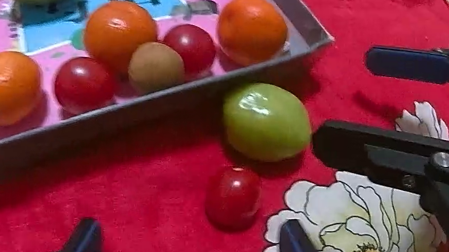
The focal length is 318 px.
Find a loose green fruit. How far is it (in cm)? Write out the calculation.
Position in the image: (265, 121)
Edges: (267, 83), (267, 162)
Size in pixels = 162 - 83 = 79 px
True size ≈ 4.0 cm
Depth = focal length · true size / size in pixels = 318 · 4.0 / 79 = 16.1 cm
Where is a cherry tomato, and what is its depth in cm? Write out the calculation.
Position in the image: (233, 198)
Edges: (229, 231), (235, 167)
Size in pixels = √((235 - 229)² + (231 - 167)²) = 64 px
True size ≈ 3.1 cm
Depth = focal length · true size / size in pixels = 318 · 3.1 / 64 = 15.4 cm
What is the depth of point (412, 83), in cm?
21.0
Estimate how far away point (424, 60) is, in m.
0.142
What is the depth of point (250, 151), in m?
0.158
